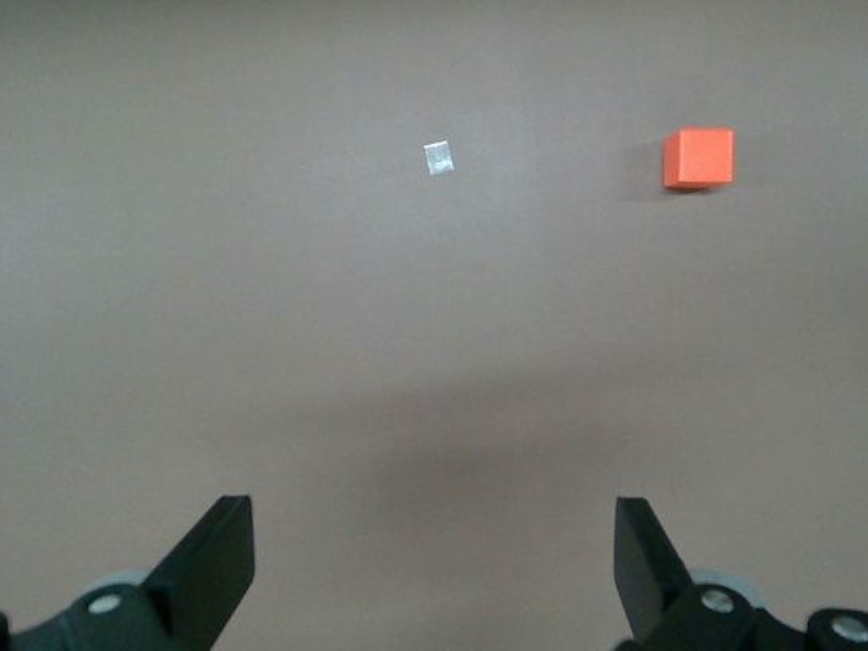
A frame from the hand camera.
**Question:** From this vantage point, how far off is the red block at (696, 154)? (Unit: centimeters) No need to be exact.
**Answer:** approx. 56 centimeters

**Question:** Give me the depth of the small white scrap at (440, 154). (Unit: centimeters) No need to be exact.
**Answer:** approx. 61 centimeters

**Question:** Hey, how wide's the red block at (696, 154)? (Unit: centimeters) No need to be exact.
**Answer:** approx. 6 centimeters

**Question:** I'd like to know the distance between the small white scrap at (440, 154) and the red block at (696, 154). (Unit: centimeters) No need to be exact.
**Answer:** approx. 24 centimeters

